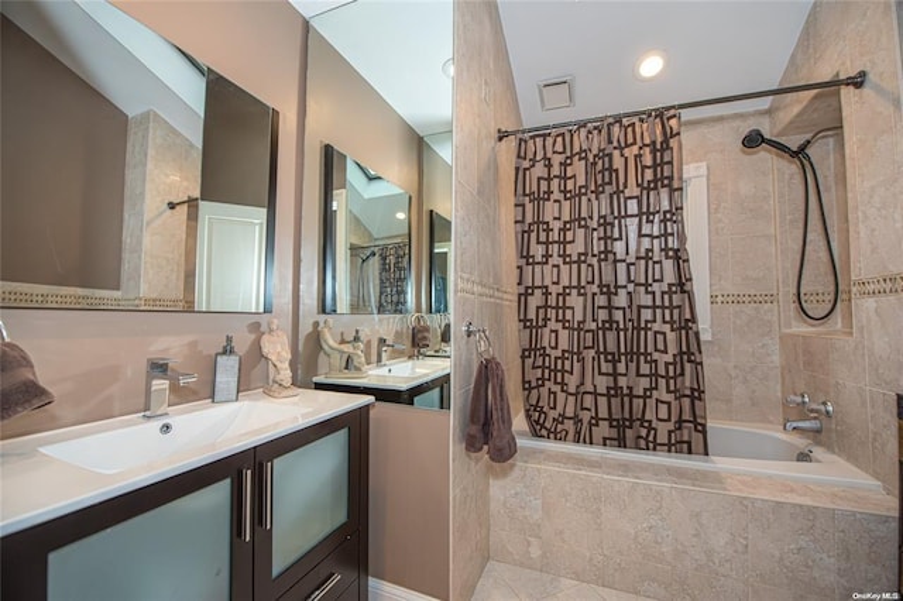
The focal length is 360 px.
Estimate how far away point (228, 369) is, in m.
1.127
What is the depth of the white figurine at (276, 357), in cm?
127.2
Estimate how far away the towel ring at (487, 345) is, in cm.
157.9
